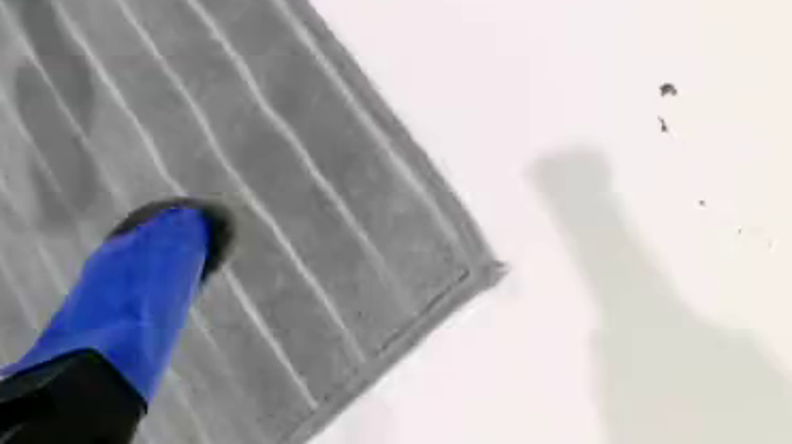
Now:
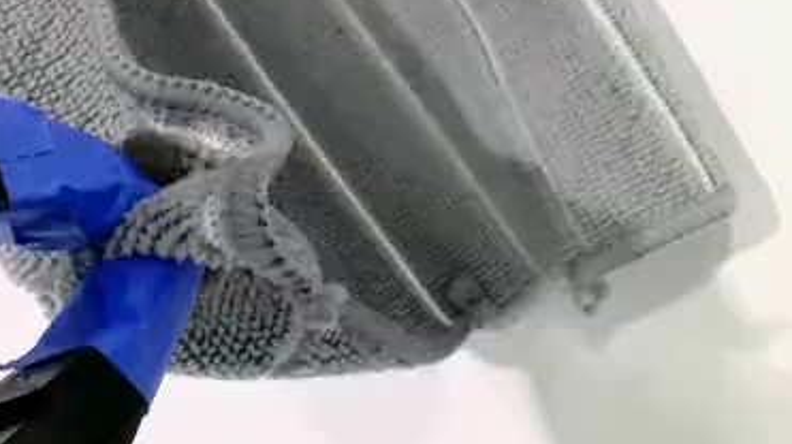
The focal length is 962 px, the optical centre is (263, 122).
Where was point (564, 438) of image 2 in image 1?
out of view
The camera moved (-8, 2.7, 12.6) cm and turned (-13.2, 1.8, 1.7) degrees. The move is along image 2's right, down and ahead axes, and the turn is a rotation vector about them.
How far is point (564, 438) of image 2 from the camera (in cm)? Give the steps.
Same point in image 1: out of view, so can't triangulate
Depth: about 21.3 cm
